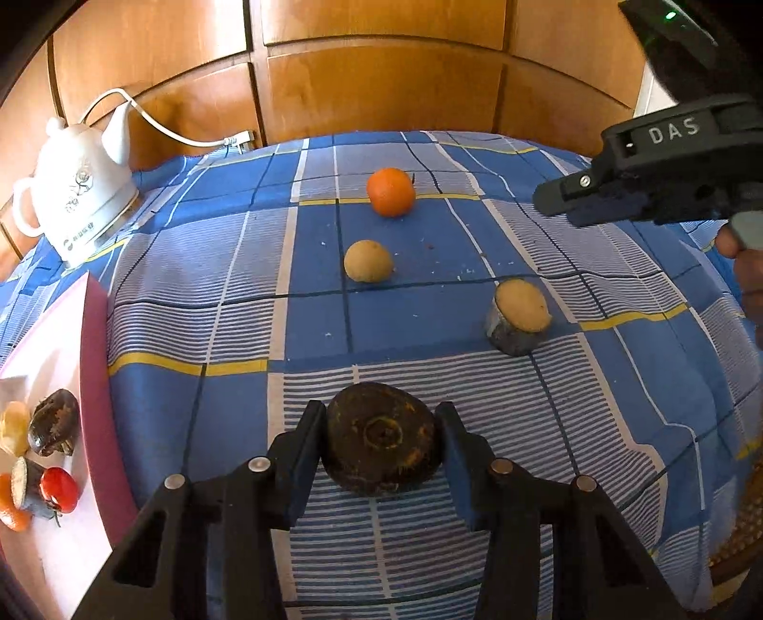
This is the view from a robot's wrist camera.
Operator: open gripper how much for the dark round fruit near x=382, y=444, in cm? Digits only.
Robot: 3.9
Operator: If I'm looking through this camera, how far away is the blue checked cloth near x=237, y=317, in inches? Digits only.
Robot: 6.1
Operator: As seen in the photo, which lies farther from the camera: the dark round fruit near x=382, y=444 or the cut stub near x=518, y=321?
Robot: cut stub
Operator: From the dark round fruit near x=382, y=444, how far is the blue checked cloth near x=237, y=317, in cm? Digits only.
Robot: 11.3
